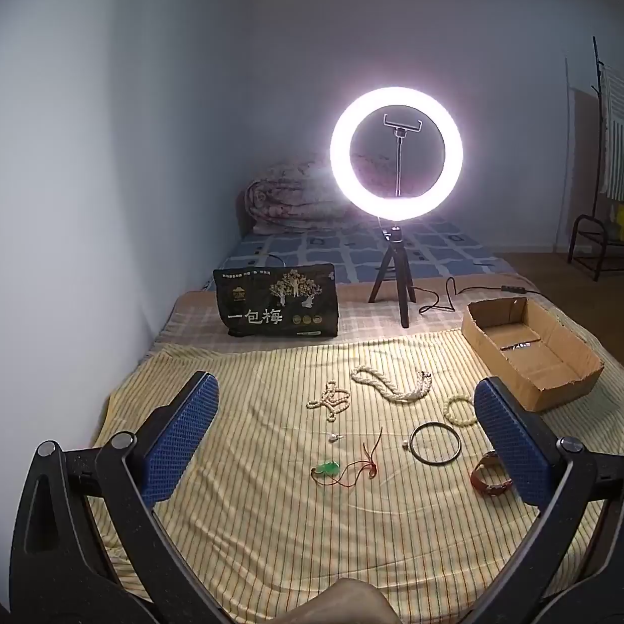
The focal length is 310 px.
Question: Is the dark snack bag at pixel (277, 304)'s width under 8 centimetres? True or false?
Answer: False.

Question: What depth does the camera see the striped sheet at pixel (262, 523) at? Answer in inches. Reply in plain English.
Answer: Seen from the camera, the striped sheet at pixel (262, 523) lies at a depth of 10.4 inches.

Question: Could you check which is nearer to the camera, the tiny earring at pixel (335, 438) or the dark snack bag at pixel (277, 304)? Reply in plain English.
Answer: The nearer to the camera, of the tiny earring at pixel (335, 438) and the dark snack bag at pixel (277, 304), is the tiny earring.

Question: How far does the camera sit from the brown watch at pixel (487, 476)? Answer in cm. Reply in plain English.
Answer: Along the camera's viewing axis, the brown watch at pixel (487, 476) is 30.2 centimetres out.

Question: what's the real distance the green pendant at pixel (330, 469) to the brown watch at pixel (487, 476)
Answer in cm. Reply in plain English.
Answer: Straight-line distance, the green pendant at pixel (330, 469) to the brown watch at pixel (487, 476): 19.9 centimetres.

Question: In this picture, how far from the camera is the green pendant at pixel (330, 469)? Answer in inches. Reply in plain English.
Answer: The camera sees the green pendant at pixel (330, 469) at a depth of 13.1 inches.

